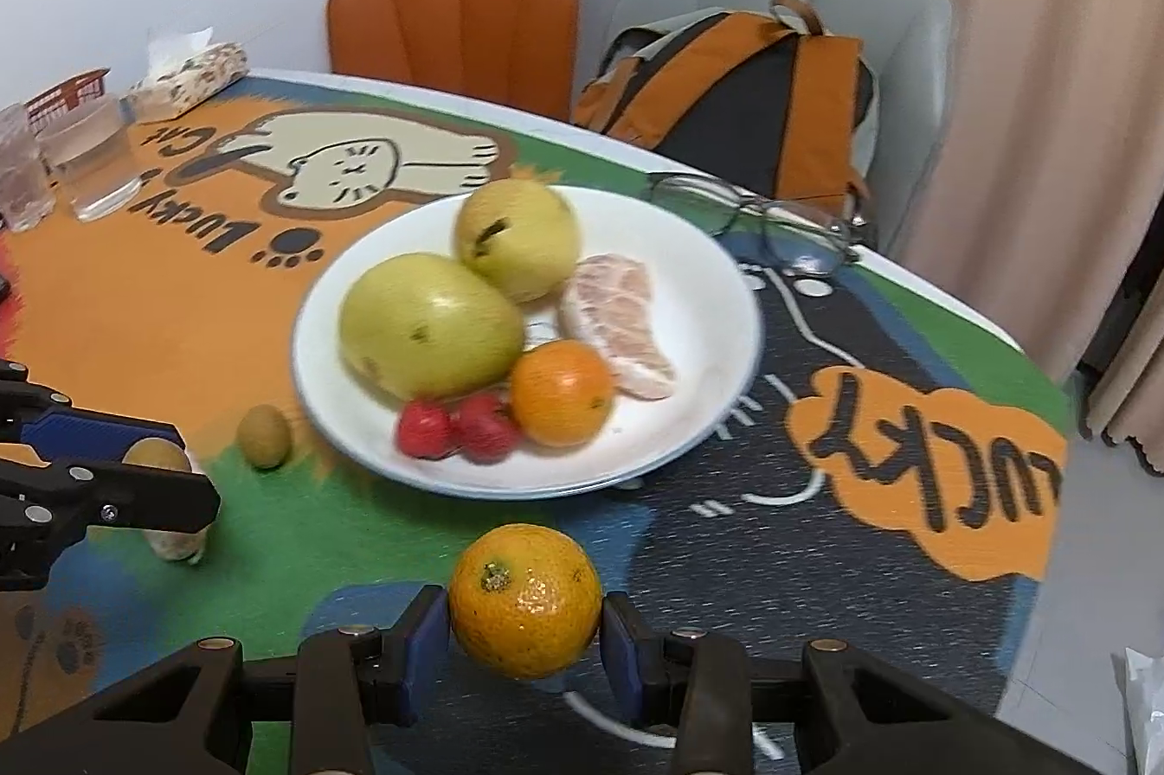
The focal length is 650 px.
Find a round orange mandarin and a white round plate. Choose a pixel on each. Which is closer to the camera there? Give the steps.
Round orange mandarin: at (524, 601), depth ≈ 13.1 cm
White round plate: at (711, 360), depth ≈ 26.8 cm
Comparison: 13.1 < 26.8
Answer: round orange mandarin
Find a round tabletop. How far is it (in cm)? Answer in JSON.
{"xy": [98, 291], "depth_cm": 39.2}
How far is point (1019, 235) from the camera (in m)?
1.02
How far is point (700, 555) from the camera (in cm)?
23.8
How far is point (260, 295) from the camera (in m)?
0.36
